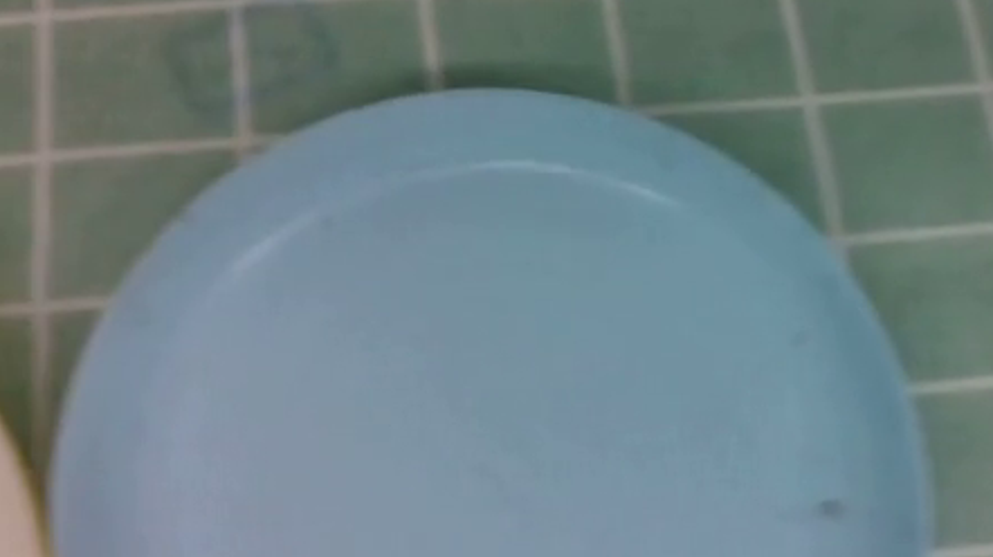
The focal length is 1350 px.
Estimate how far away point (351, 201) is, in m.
0.34
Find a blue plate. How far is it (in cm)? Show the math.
Location: (479, 470)
Edges: (55, 455), (922, 455)
Apparent size = 922 - 55 = 867 px
Actual size ≈ 19.7 cm
Depth = focal length · actual size / apparent size = 1350 · 19.7 / 867 = 30.7 cm
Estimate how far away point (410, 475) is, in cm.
32.4
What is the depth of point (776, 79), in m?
0.38
